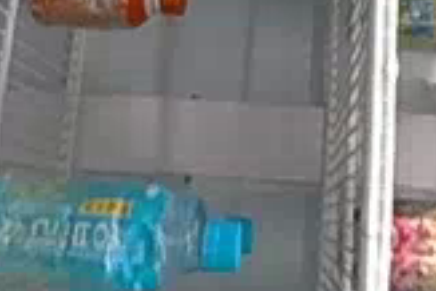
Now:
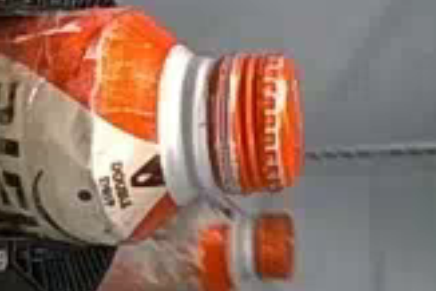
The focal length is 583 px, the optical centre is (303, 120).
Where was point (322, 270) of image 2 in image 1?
[212, 17]
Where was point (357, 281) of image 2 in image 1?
[236, 27]
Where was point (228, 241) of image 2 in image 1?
out of view
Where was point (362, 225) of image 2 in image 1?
out of view
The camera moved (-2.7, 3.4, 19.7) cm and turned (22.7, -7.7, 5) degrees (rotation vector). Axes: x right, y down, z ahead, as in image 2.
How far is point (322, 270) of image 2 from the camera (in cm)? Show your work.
Same point in image 1: (212, 17)
Lens distortion: small
Corrected for the turn = (212, 17) rotated by (-22.7, 7.7, -5) degrees = (293, 256)
Parallax in x = 293 - 322 = -29 px
Pixels from centre = 293 - 303 = -10 px
Depth = (focal length * move right - pixels from centre * move ahead) / parallax = (583 * (-2.7) - (-10) * 19.7) / (-29) = (-1574.1 - (-197)) / (-29) = -1377.1 / (-29) = 47.5 cm
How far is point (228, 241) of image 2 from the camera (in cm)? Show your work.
Same point in image 1: out of view, so can't triangulate
Estimated depth ≈ 30.6 cm
